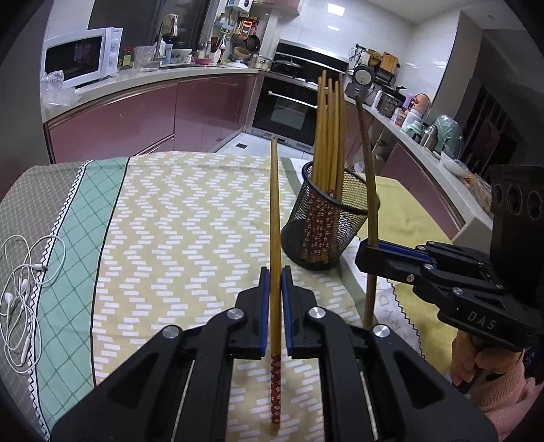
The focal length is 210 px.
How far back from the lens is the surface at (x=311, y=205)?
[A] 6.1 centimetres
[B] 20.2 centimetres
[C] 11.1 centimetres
B
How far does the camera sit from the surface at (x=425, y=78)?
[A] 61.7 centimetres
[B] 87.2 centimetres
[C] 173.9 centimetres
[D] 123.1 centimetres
D
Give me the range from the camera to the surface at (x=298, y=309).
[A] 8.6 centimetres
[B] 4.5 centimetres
A
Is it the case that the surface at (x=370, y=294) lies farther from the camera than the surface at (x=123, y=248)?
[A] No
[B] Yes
A
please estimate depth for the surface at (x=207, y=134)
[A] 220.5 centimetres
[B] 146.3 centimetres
B
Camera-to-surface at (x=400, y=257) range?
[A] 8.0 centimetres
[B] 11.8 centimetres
B
